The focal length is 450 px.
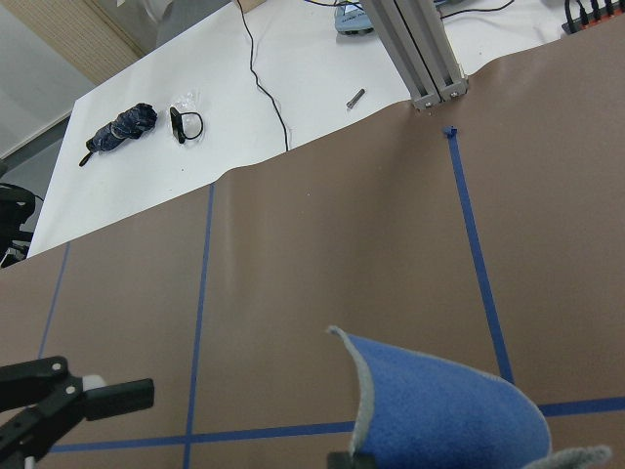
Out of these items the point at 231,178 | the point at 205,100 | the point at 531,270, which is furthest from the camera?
the point at 205,100

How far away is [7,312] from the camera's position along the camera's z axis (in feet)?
3.190

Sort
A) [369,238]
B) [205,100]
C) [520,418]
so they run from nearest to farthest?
[520,418]
[369,238]
[205,100]

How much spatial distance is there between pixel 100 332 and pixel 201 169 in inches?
15.53

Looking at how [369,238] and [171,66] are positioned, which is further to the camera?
[171,66]

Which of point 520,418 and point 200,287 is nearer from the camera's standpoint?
point 520,418

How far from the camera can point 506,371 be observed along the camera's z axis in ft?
1.382

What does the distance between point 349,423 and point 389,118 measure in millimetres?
391

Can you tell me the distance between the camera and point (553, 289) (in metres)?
0.428

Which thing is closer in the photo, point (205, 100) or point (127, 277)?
point (127, 277)

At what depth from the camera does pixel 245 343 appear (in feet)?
1.955

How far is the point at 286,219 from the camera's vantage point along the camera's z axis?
0.647m

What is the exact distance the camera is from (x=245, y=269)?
0.649 meters

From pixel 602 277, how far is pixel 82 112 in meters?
1.512

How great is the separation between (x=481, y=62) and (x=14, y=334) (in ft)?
3.343

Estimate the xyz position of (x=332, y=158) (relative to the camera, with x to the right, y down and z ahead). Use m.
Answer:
(0.027, -0.106, 0.646)

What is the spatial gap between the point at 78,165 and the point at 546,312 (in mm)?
1295

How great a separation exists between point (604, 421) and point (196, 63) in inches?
45.30

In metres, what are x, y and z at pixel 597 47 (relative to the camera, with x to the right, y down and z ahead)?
(0.316, -0.207, 0.502)

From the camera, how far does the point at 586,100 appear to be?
1.588ft

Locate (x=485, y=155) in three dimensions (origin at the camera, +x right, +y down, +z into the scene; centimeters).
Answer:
(19.8, -8.9, 52.0)

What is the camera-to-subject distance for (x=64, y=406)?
29.9 centimetres

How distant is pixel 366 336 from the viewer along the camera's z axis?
0.509m
